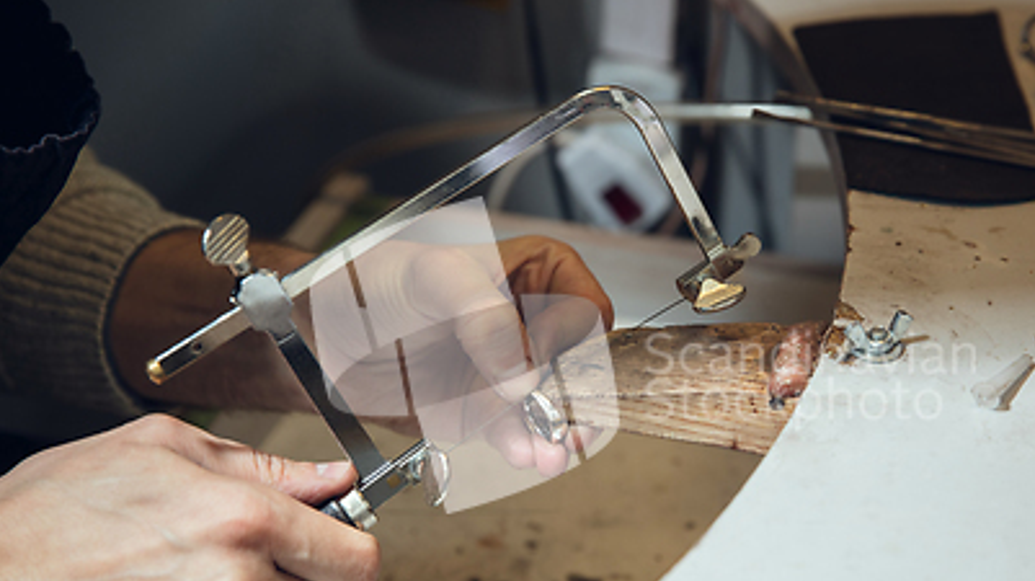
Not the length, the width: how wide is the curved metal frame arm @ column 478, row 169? 7.6 centimetres
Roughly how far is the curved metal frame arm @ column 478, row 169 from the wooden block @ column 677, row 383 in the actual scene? 9.0 centimetres
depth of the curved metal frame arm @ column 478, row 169 37.4 centimetres
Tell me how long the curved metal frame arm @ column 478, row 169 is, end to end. 16.8 centimetres
